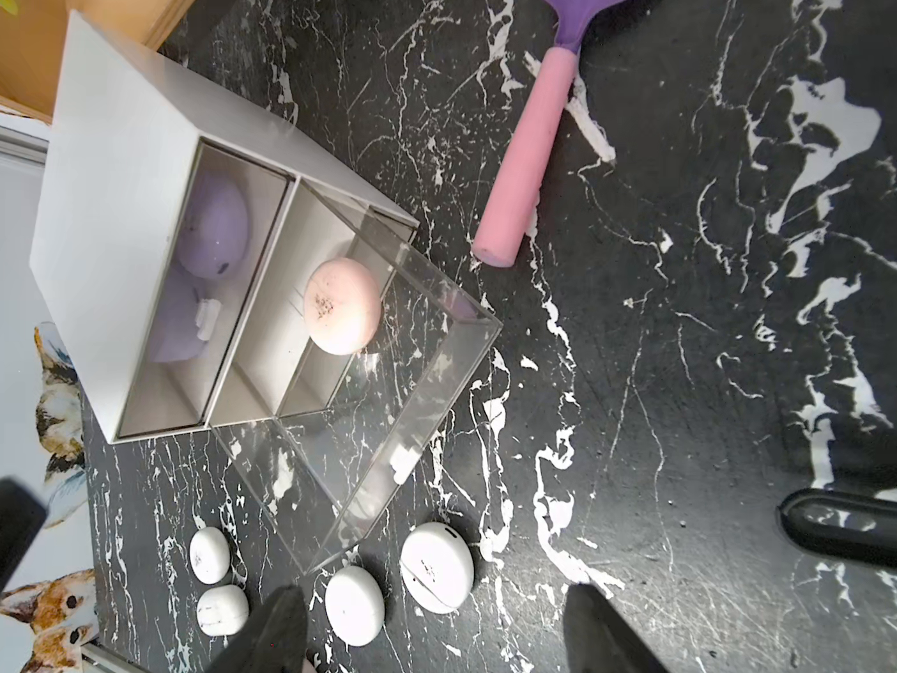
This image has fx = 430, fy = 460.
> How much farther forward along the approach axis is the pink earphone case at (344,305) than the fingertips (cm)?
About 15.6 cm
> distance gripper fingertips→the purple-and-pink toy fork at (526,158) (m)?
About 0.204 m
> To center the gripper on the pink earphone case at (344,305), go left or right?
Left
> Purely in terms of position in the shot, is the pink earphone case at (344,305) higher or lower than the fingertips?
Higher
